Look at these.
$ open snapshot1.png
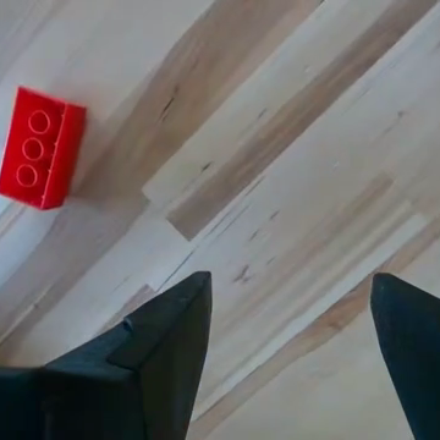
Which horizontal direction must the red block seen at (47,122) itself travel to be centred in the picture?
right
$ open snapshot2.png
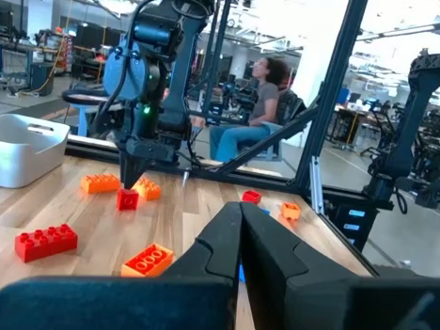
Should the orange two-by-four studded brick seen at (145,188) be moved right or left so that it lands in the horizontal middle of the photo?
right
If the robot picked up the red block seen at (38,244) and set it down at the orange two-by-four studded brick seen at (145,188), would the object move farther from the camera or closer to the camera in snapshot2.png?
farther
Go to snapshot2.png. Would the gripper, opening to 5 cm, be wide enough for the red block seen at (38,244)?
yep
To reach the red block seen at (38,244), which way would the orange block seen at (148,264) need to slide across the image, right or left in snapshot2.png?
left
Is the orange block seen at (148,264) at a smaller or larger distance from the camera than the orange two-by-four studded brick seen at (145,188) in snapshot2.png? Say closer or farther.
closer
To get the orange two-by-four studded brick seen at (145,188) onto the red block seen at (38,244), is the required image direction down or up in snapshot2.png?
down
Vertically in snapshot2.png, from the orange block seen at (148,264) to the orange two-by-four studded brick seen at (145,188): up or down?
up
